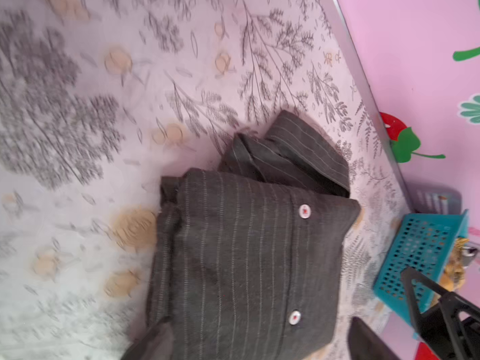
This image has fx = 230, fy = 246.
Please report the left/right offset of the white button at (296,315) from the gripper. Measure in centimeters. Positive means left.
-3.3

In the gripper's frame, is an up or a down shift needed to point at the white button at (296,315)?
down

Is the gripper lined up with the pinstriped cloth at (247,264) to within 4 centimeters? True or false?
True.

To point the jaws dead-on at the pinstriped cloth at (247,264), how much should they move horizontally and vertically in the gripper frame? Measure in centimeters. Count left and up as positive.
(0.9, -2.7)

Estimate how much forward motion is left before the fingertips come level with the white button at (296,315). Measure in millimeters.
78

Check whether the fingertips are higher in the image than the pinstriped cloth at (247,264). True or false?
False.

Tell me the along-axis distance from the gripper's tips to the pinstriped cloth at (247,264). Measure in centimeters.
6.8

